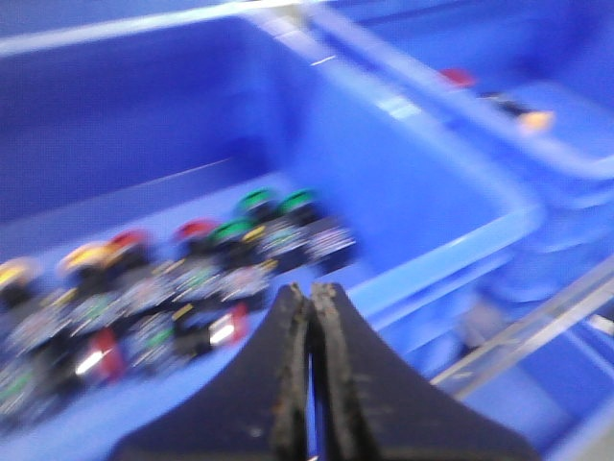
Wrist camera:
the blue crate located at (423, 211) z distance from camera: 33 cm.
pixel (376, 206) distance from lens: 37 cm.
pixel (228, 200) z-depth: 47 cm.
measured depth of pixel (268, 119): 47 cm.
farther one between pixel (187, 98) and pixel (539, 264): Pixel (187, 98).
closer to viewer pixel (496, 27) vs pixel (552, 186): Pixel (552, 186).
